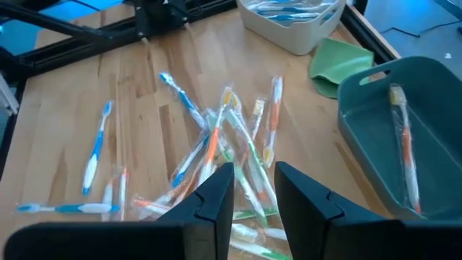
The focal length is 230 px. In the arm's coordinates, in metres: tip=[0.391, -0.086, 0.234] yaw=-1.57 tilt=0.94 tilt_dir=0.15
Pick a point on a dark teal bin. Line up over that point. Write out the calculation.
Dark teal bin: pixel (430, 84)
Going straight down, the gripper lands at: (279, 238)
Gap right in the image: about 0.226 m
Gap up in the image: about 0.182 m
Image right, in the arm's axes = (cos(yaw), sin(yaw)) = (cos(-1.57), sin(-1.57)) = (0.001, -1.000)
Image up, in the arm's axes = (-sin(yaw), cos(yaw)) = (1.000, 0.001)
Move = gap right * image right + gap up * image up = 0.226 * (0.001, -1.000) + 0.182 * (1.000, 0.001) = (0.182, -0.226) m
Goal = tip + move = (0.391, -0.086) + (0.182, -0.226) = (0.573, -0.312) m
Distance to move = sqrt(0.182^2 + (-0.226)^2) = 0.290 m
Lined up already (within 0.02 m)? 0.290 >= 0.02, so no
